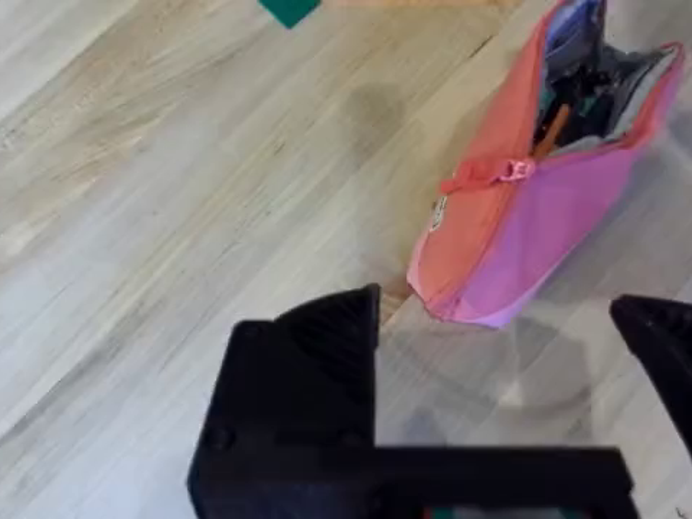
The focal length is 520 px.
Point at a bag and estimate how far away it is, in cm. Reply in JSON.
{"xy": [583, 98], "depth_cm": 35.5}
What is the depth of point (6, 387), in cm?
35.5
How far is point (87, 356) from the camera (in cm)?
35.9
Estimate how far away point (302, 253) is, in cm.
37.5
